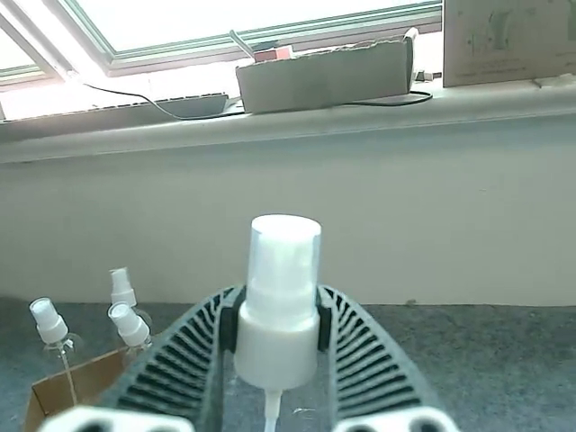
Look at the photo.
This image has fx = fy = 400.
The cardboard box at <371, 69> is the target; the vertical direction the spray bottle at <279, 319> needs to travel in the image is up.
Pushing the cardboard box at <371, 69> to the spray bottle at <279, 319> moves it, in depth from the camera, closer
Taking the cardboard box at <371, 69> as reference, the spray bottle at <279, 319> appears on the left side in the photo.
